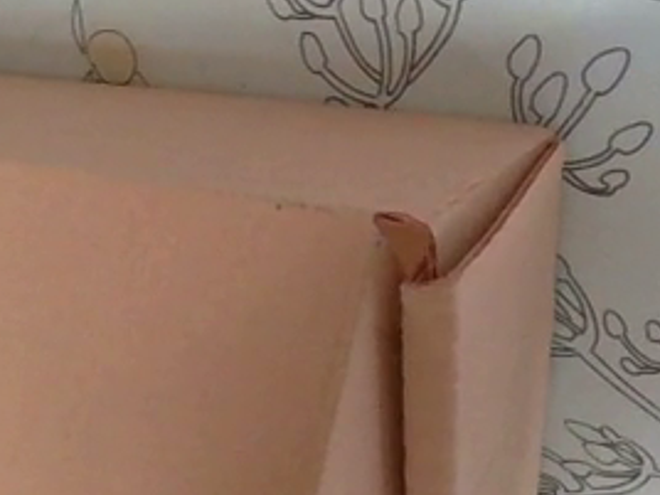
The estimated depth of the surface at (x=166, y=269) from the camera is 9.5 centimeters.
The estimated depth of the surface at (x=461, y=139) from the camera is 11.4 centimeters.
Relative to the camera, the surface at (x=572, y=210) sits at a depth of 12.4 centimeters.
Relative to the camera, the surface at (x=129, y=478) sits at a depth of 9.4 centimeters.
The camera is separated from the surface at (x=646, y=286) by 12.3 centimeters.
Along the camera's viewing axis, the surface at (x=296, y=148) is 10.9 centimeters out.
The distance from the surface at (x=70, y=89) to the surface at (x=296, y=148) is 5.2 centimeters.
